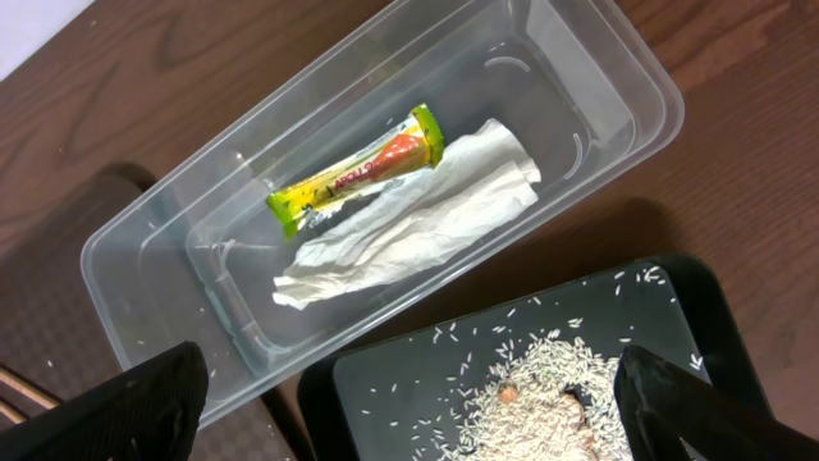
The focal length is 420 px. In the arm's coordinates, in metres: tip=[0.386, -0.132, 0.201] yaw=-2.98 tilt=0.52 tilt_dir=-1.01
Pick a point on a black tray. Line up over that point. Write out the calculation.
Black tray: at (672, 314)
Spot straight below the gripper: (471, 289)
Offset right in the image ≈ 0.131 m
Offset up in the image ≈ -0.013 m
Image right, in the arm's axes = (cos(yaw), sin(yaw)) = (cos(-2.98), sin(-2.98)) = (-0.987, -0.161)
Image up, in the arm's axes = (-sin(yaw), cos(yaw)) = (0.161, -0.987)
Move = offset right × image right + offset up × image up = 0.131 × (-0.987, -0.161) + (-0.013) × (0.161, -0.987) = (-0.131, -0.008) m
Goal = tip + move = (0.386, -0.132) + (-0.131, -0.008) = (0.255, -0.140) m
Distance to move = √((-0.131)² + (-0.008)²) = 0.131 m
Lined up already (within 0.02 m)? 0.131 ≥ 0.02, so no
